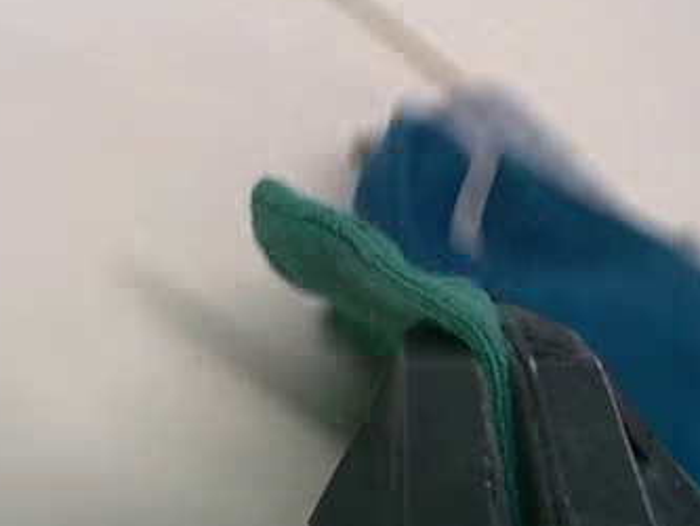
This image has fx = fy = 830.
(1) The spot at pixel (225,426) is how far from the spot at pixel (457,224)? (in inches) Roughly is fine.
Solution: 2
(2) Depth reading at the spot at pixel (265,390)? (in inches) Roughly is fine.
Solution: 6
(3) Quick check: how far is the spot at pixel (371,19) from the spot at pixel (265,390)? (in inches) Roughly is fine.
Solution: 5
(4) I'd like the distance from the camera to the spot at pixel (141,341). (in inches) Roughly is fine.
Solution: 6
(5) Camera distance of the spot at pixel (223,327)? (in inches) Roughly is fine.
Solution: 6
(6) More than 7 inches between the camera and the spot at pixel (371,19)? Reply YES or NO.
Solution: YES
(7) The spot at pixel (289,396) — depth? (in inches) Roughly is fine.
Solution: 6
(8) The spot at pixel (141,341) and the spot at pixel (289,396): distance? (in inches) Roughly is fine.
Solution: 1
